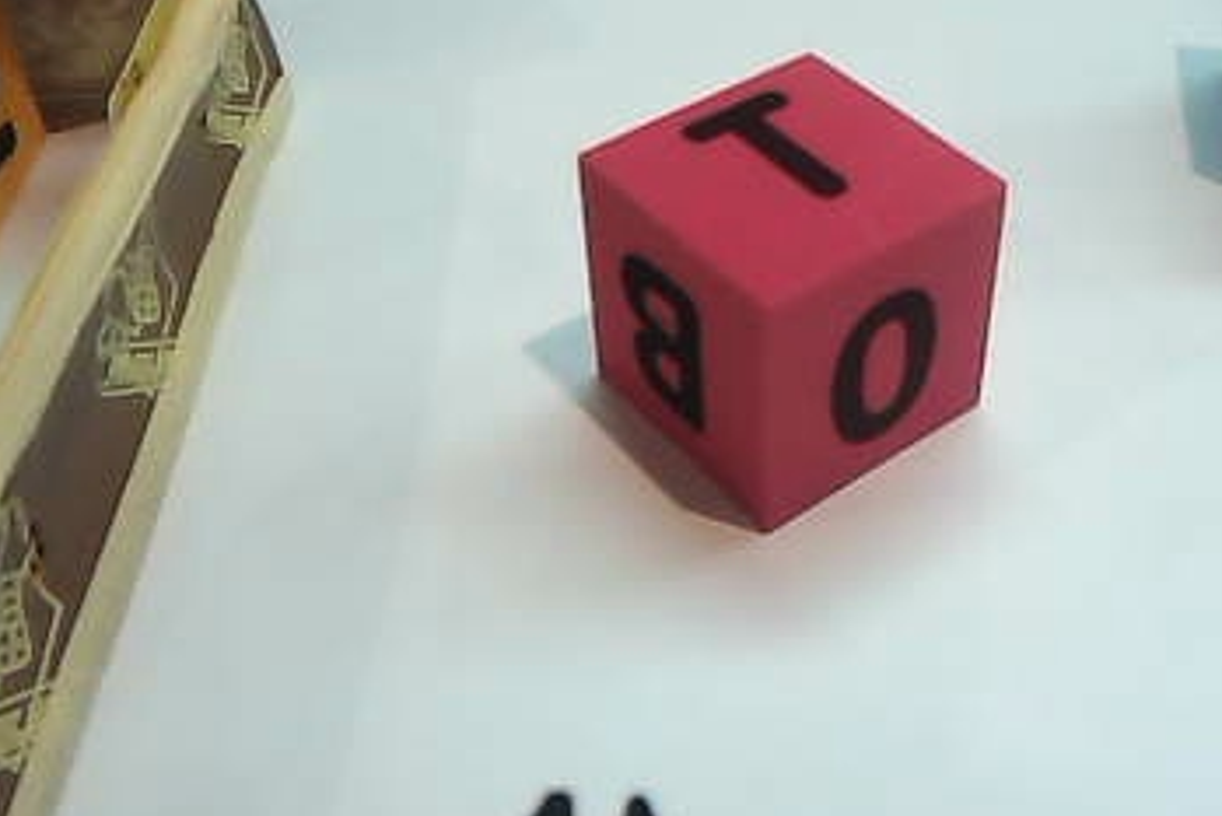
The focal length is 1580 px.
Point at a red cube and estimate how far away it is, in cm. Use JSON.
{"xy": [793, 243], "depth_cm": 24.5}
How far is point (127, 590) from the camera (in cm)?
25.8
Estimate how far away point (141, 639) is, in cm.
25.1
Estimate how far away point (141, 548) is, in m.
0.264
